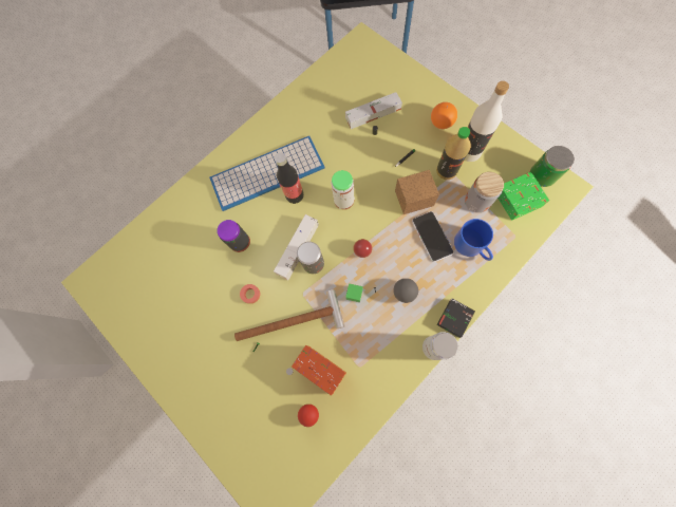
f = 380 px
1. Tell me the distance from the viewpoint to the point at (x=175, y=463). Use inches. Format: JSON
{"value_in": 63.7}
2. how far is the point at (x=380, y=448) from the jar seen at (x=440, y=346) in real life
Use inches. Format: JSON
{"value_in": 35.4}
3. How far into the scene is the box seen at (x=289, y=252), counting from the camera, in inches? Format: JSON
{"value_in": 43.9}
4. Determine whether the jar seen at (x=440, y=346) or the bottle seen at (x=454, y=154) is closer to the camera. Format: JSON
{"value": "jar"}
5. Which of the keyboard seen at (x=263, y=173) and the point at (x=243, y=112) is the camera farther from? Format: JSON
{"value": "point at (x=243, y=112)"}
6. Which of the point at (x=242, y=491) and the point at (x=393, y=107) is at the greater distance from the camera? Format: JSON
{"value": "point at (x=393, y=107)"}
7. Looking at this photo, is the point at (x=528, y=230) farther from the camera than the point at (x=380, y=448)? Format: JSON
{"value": false}
